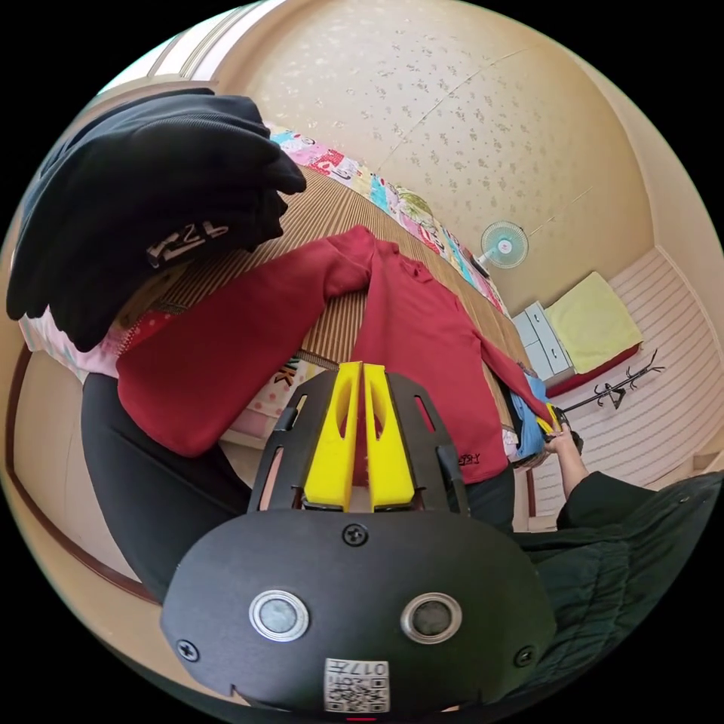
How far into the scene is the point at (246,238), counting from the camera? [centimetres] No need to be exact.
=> 24cm
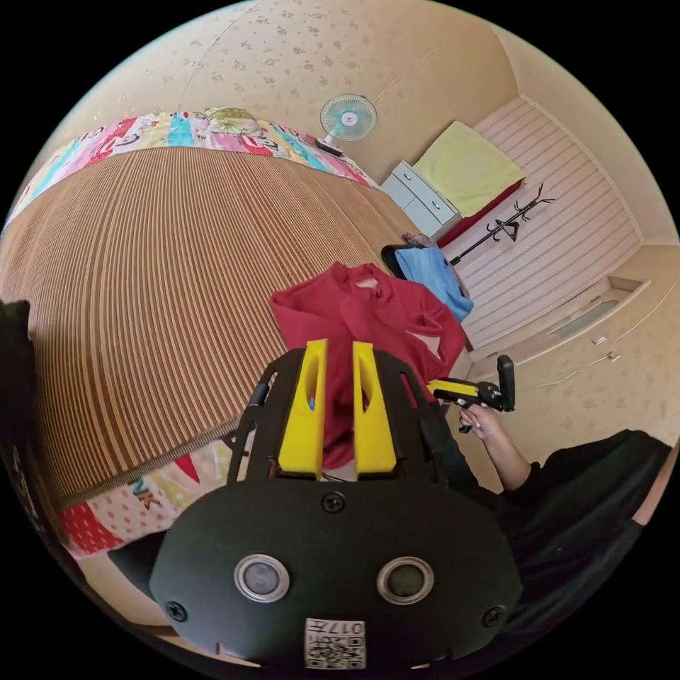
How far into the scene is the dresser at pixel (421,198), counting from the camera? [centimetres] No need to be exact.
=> 193cm
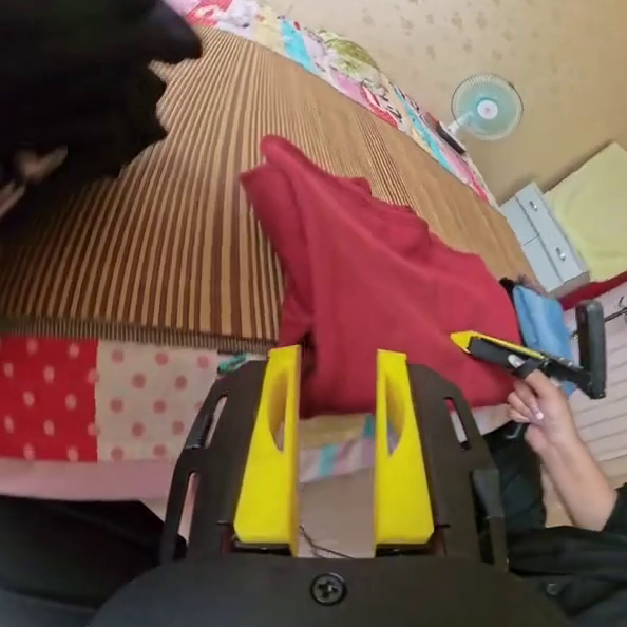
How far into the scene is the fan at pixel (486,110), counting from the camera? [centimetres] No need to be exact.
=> 145cm
